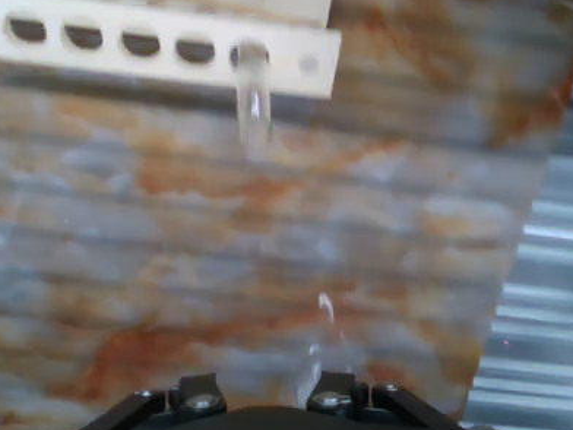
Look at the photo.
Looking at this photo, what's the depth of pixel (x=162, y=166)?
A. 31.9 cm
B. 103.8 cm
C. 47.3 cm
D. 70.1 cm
C
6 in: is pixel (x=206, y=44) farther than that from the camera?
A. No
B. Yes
B
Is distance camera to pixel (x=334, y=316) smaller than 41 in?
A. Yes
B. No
A
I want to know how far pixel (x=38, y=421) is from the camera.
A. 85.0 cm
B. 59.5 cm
B
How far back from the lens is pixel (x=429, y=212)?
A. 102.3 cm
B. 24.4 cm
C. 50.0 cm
C
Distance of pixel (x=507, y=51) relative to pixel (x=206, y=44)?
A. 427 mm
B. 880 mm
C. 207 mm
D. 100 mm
C
